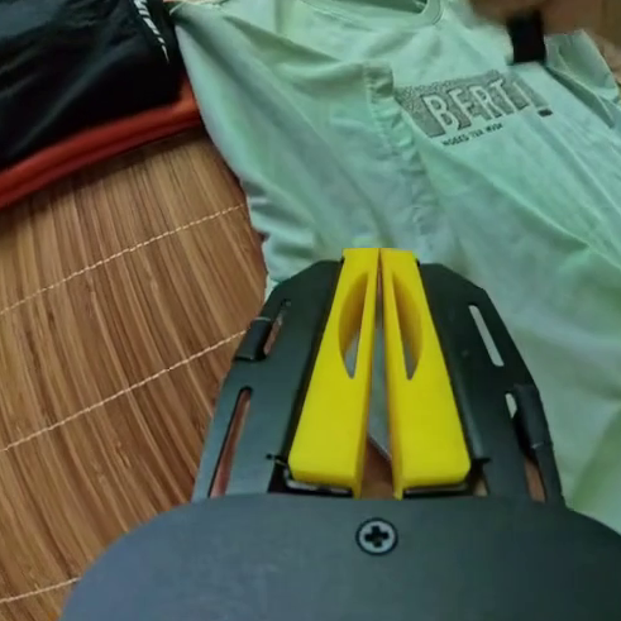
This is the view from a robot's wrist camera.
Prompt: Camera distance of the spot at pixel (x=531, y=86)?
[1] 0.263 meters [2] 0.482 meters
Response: [1]

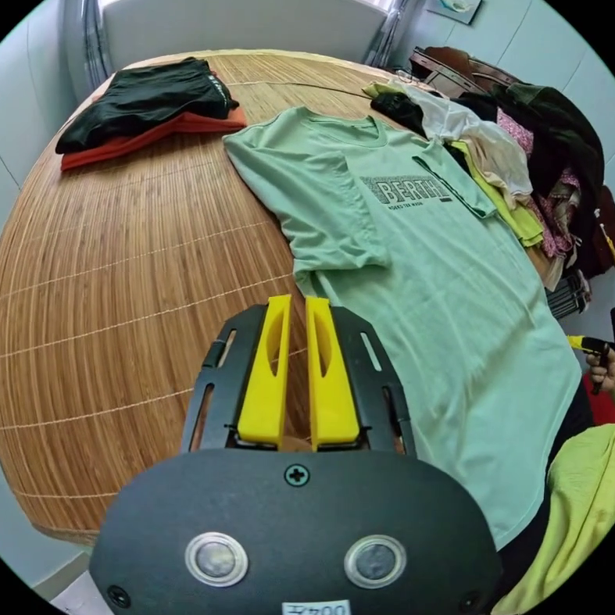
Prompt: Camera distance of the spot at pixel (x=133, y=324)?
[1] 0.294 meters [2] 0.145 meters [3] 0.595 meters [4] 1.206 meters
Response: [2]

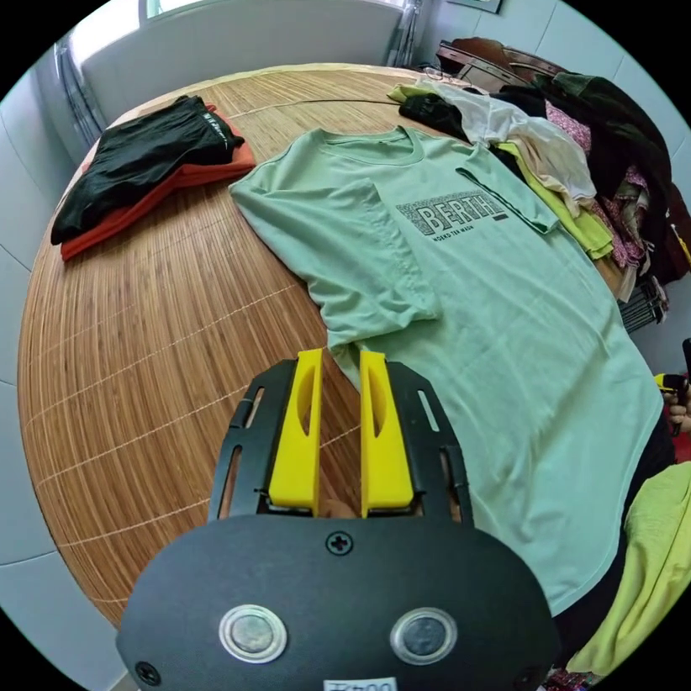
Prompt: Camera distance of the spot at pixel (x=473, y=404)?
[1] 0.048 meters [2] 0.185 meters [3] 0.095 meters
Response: [2]

